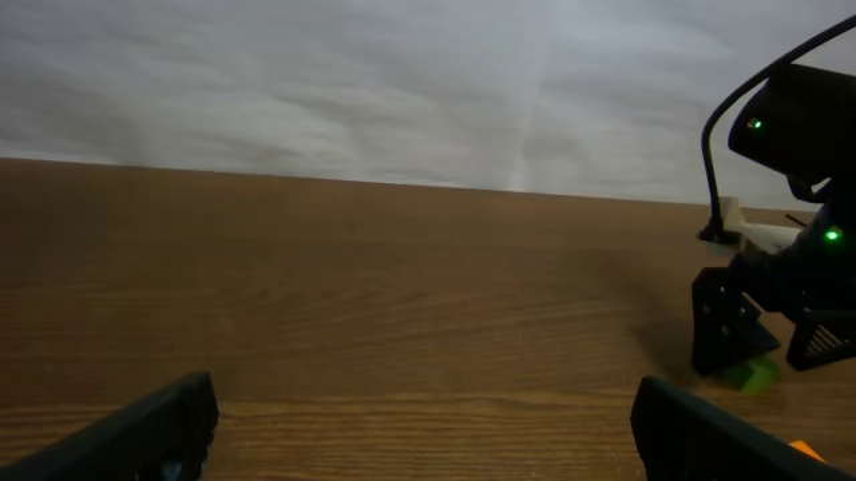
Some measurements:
Query: What's the depth of the green cube at (752, 377) in this frame, in centimetres?
Result: 35.5 centimetres
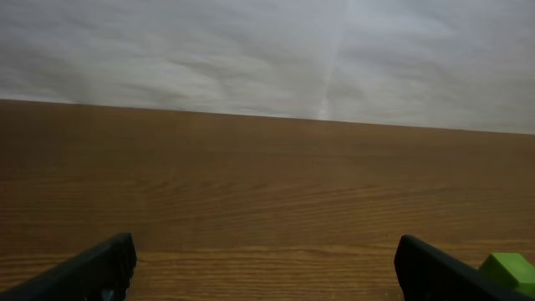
Query: What's the depth of the green cube at (510, 269) in this frame, in centimetres?
Result: 20.9 centimetres
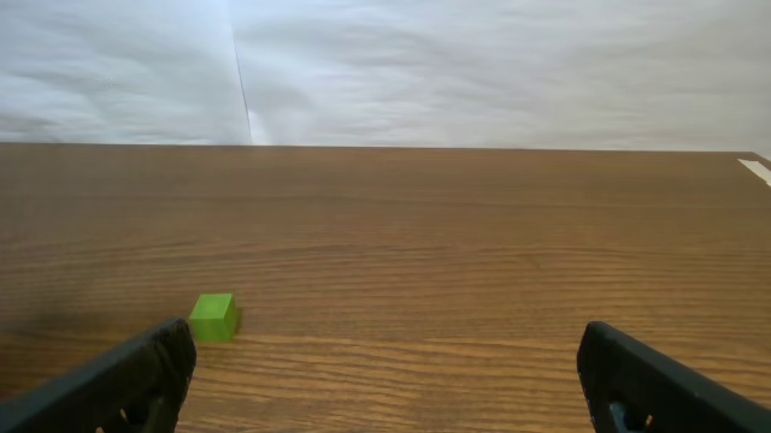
Query: What's the depth of the green cube in this frame, in centimetres?
Result: 29.2 centimetres
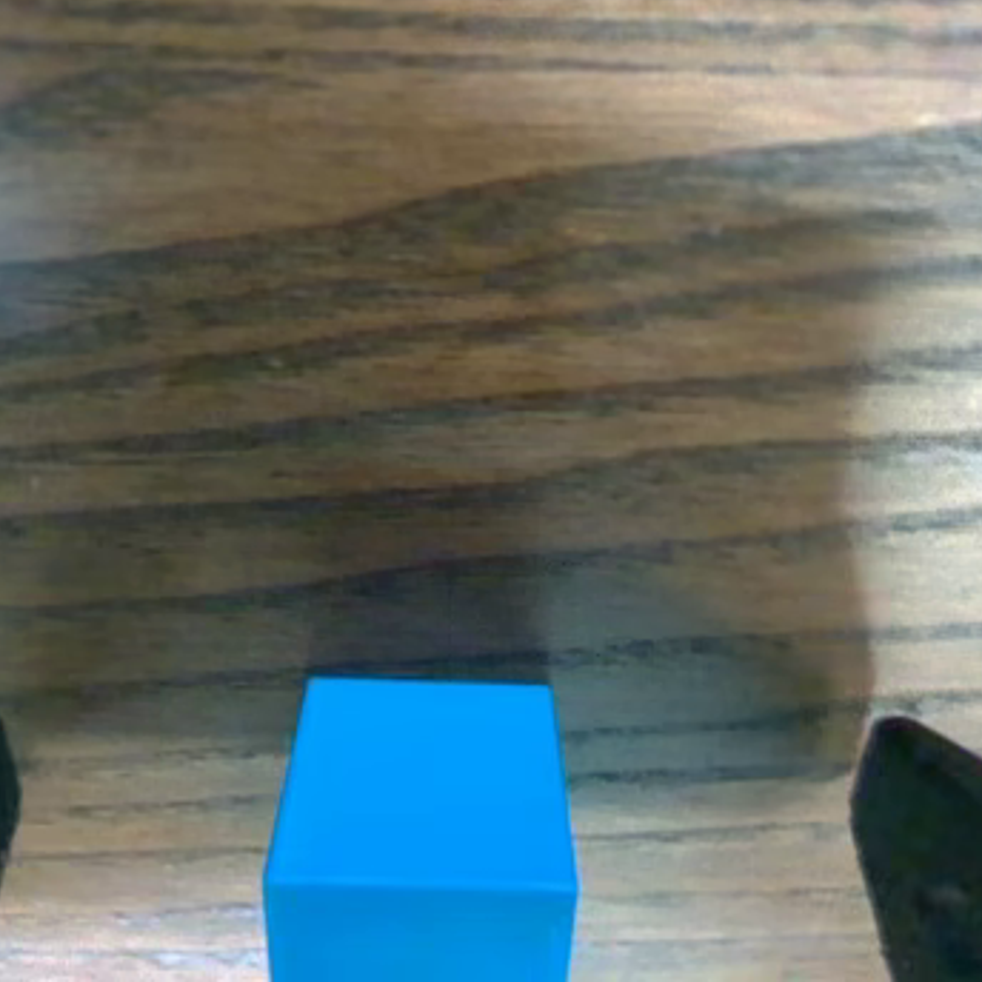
Query: What's the depth of the blue cube in this frame, in centimetres?
Result: 8.0 centimetres
